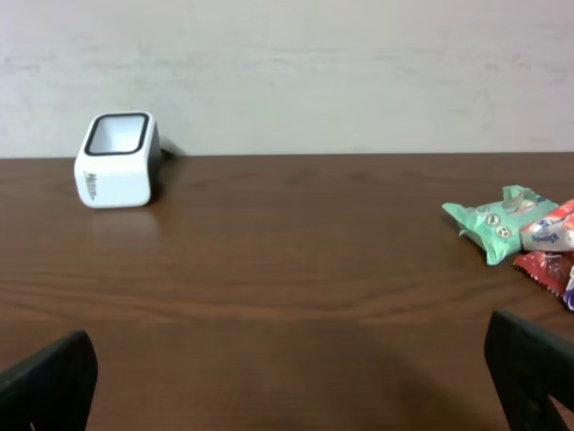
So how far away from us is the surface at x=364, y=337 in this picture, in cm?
30.8 cm
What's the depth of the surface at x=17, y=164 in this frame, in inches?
23.5 in
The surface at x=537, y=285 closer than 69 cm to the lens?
yes
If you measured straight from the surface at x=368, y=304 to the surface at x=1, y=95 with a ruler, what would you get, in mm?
595 mm
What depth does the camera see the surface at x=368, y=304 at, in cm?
33.8 cm
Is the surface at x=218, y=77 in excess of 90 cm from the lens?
no
